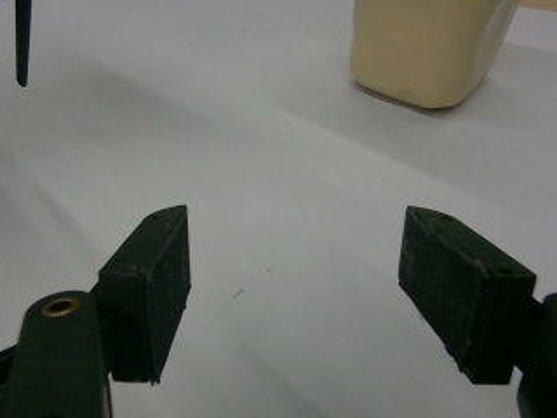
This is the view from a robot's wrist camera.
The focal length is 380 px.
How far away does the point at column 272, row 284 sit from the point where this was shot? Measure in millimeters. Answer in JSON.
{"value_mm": 178}
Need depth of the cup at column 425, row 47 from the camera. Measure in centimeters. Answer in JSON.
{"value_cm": 22.5}
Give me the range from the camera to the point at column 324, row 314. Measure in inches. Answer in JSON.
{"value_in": 6.6}
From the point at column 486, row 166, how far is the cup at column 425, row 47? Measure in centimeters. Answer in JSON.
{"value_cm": 7.8}
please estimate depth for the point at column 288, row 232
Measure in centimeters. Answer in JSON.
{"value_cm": 19.8}
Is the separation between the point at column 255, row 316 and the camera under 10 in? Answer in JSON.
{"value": true}
